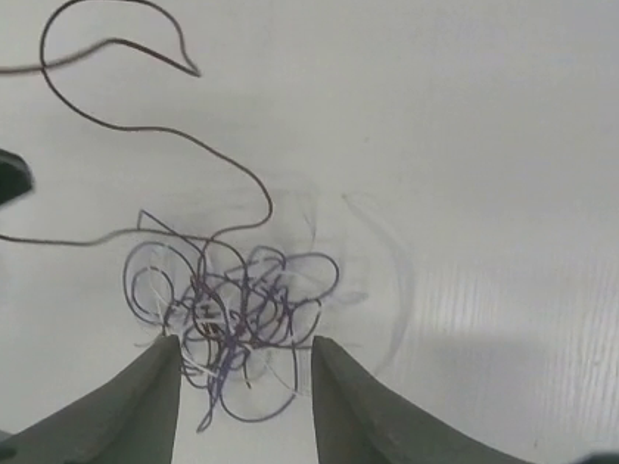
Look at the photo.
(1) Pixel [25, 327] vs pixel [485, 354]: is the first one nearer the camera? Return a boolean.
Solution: false
